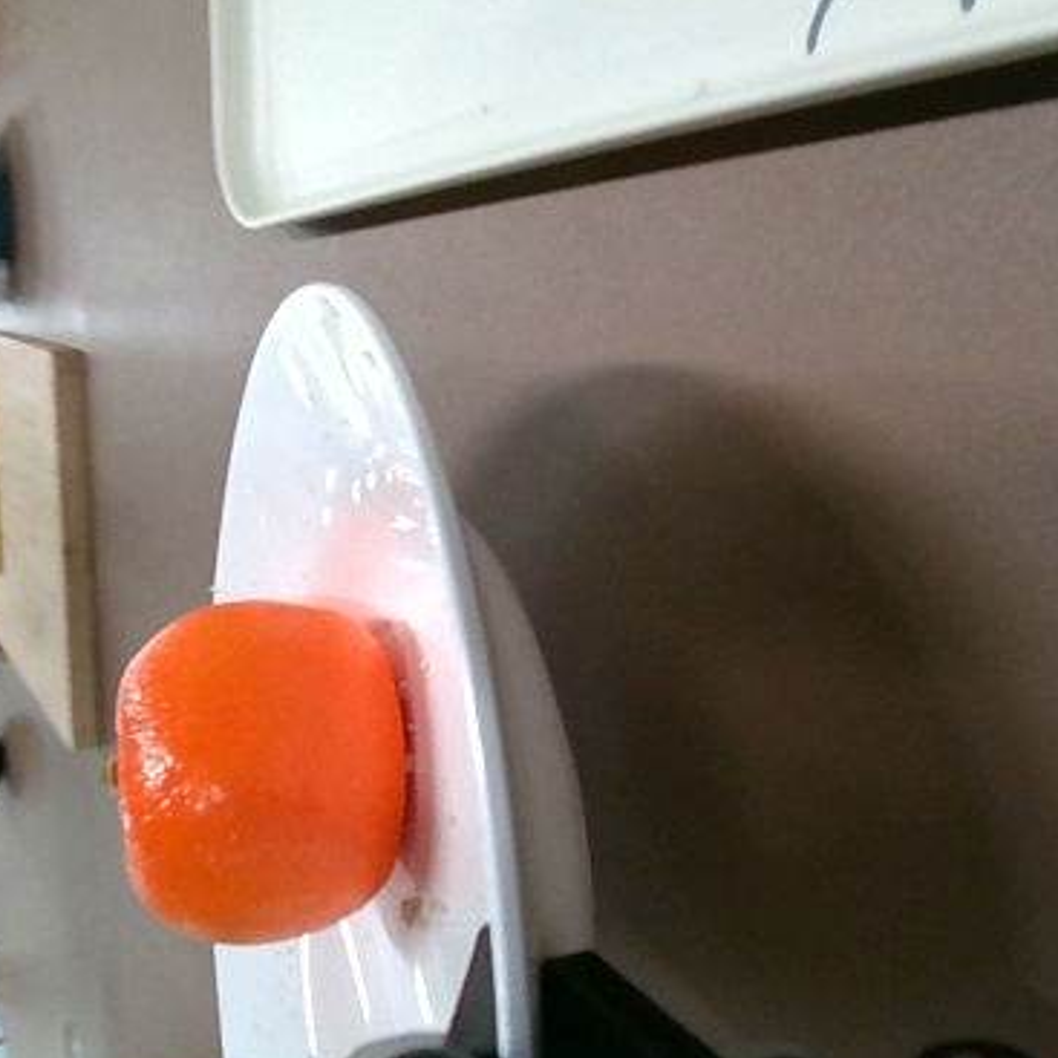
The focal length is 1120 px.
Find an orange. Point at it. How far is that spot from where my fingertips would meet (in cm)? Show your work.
Where the fingertips would meet: at (559, 996), depth ≈ 16.4 cm
Orange: at (258, 768), depth ≈ 20.1 cm
Ahead = object depth − fingertip depth = 20.1 − 16.4 = 3.7 cm
Right of the fingertips ≈ -5.7 cm
Down from the fingertips ≈ -2.8 cm
Distance = √(ahead² + right² + down²) = √(3.7² + (-5.7)² + (-2.8)²) = 7.3 cm
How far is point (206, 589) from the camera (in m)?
0.463
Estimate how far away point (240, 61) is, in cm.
36.0
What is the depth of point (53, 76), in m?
0.602
